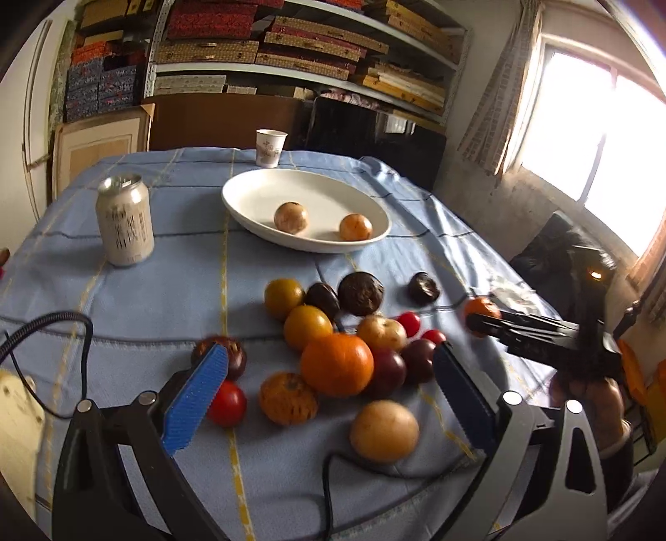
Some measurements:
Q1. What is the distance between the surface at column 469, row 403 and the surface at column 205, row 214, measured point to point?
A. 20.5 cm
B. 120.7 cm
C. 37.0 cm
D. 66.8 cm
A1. C

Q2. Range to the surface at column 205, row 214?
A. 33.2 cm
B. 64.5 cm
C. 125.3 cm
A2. A

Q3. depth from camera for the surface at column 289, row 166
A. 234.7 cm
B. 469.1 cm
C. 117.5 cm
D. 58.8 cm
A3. D

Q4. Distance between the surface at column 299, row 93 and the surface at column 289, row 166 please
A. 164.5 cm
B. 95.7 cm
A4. B

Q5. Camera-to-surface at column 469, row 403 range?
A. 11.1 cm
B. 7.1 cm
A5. B

